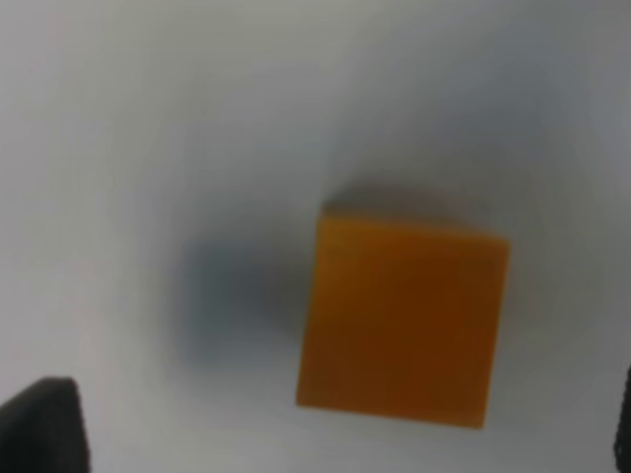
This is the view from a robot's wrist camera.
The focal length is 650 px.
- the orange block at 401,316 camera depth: 13.7 cm
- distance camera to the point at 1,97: 17.5 cm
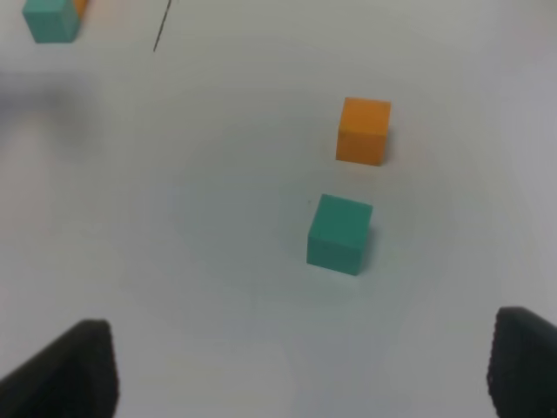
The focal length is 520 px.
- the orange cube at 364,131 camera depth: 43.9 cm
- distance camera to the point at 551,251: 40.8 cm
